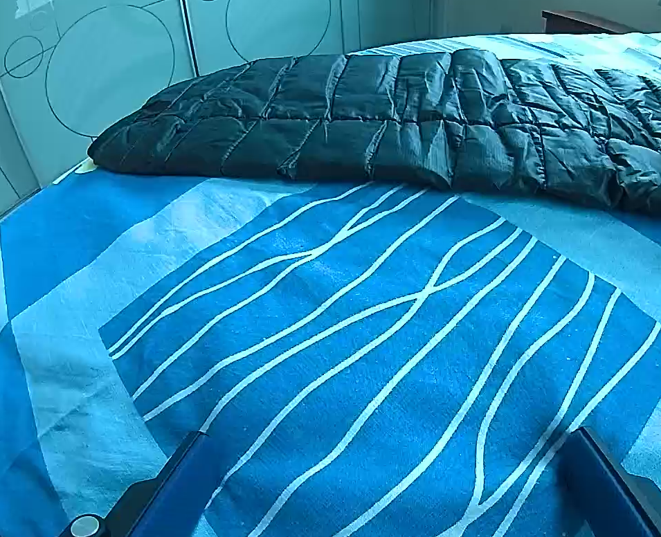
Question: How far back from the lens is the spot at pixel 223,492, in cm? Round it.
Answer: ~9 cm.

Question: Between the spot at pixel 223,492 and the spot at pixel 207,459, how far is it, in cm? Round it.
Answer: ~1 cm.

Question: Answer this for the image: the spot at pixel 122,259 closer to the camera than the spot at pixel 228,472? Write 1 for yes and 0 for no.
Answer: 0

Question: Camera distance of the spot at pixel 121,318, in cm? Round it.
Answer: ~15 cm.

